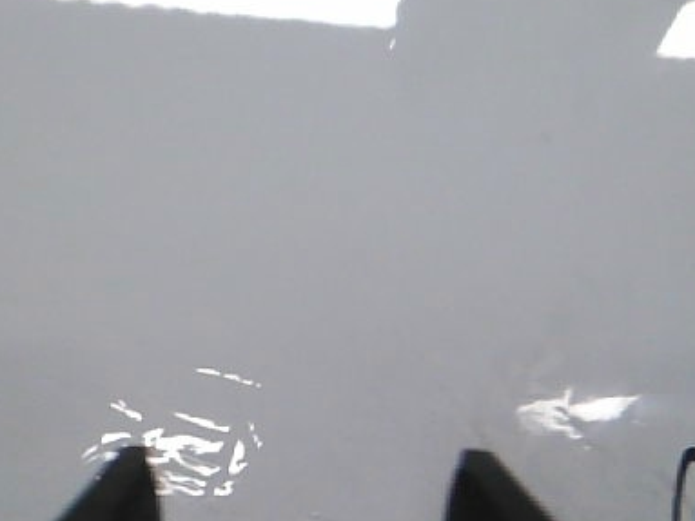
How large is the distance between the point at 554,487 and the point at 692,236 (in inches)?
4.07

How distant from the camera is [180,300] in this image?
23.6 centimetres

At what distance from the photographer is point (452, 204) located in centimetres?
27.6

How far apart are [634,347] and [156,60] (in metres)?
0.182

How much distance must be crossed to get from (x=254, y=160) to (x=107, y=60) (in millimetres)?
47

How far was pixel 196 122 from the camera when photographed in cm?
24.1

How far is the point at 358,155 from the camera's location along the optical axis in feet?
0.861

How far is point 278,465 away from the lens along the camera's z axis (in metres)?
0.245

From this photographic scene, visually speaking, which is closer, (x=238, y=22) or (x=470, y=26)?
(x=238, y=22)

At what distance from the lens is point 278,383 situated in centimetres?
24.6

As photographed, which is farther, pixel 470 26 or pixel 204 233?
pixel 470 26

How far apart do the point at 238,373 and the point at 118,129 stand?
7.2 cm

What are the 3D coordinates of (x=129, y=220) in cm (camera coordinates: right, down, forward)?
(-5.7, -1.0, 23.1)

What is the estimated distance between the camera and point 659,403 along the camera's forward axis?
1.014 feet

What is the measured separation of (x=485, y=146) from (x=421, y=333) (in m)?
0.063

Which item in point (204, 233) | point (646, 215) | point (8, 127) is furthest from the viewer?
point (646, 215)

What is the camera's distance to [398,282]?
0.872 feet

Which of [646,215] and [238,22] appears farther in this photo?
[646,215]

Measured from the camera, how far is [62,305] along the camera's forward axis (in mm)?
222

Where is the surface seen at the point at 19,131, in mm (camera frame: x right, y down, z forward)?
(-82, -32, 220)

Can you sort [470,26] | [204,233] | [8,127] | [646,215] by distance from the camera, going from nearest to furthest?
1. [8,127]
2. [204,233]
3. [470,26]
4. [646,215]

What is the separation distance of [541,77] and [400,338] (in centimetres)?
10.0

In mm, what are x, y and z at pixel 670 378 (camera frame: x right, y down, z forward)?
(110, 40, 312)
